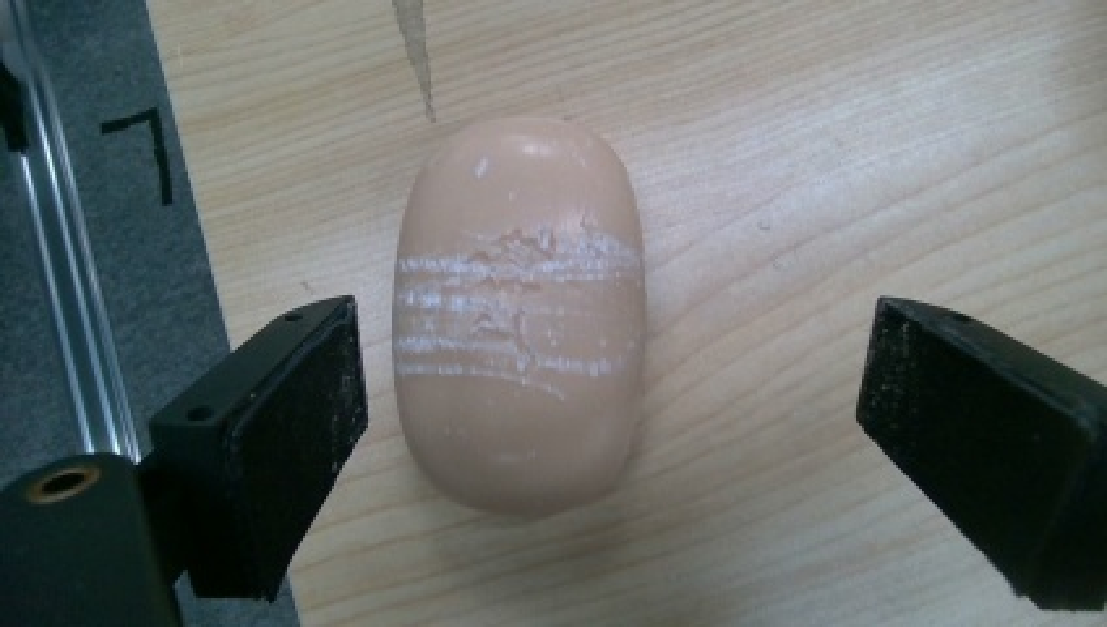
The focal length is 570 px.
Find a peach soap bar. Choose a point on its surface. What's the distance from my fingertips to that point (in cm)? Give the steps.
Where the fingertips would meet: pixel (602, 351), depth: about 11.4 cm
Peach soap bar: pixel (520, 312), depth: about 11.9 cm
Forward = object depth - fingertip depth = 11.9 - 11.4 = 0.5 cm
Right of the fingertips: about -1.7 cm
Down from the fingertips: about -0.8 cm
Distance = sqrt(forward^2 + right^2 + down^2) = sqrt(0.5^2 + (-1.7)^2 + (-0.8)^2) = 1.9 cm
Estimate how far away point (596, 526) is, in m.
0.14
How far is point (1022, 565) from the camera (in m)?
0.07
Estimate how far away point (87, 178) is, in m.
0.91
